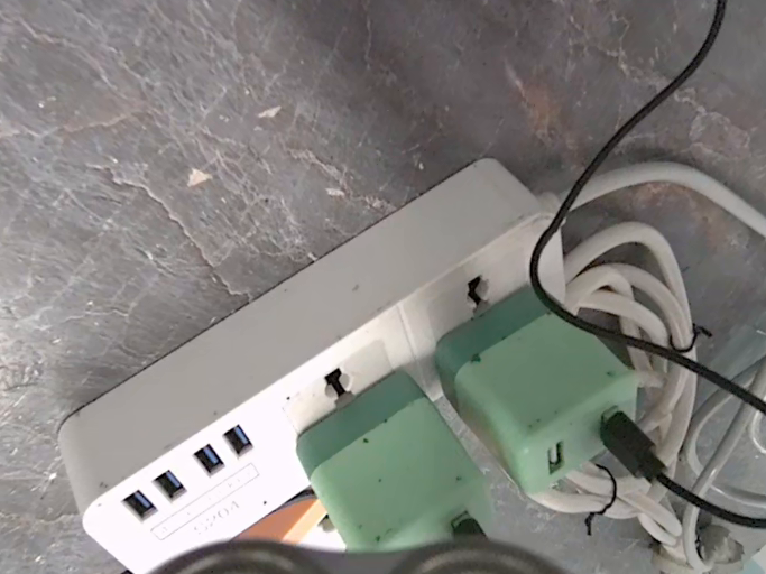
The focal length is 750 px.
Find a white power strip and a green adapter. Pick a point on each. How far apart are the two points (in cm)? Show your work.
White power strip: pixel (180, 454), depth ≈ 20.3 cm
Green adapter: pixel (531, 375), depth ≈ 21.2 cm
Offset in the image plane ≈ 9.9 cm
Depth offset = 21.2 - 20.3 = 0.9 cm
Straight-line distance = sqrt(offset in the image plane^2 + depth offset^2) = sqrt(9.9^2 + 0.9^2) = 9.9 cm
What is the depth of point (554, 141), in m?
0.250
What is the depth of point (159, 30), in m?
0.169
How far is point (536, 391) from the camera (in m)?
0.208
